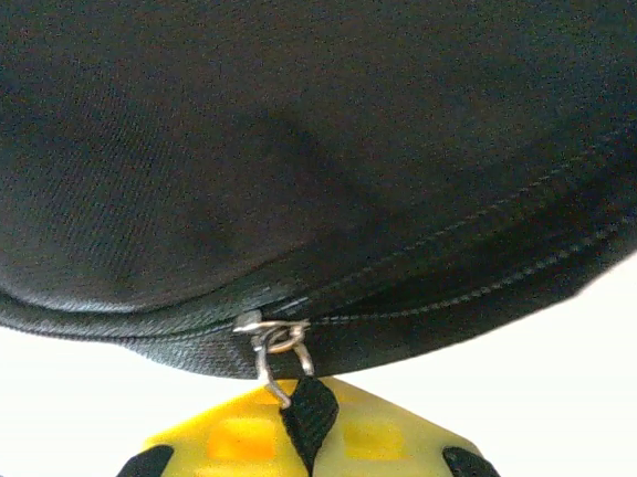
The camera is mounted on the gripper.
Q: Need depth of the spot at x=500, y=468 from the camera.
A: 0.165 m
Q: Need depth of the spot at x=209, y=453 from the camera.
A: 0.063 m
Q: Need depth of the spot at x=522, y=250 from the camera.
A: 0.101 m
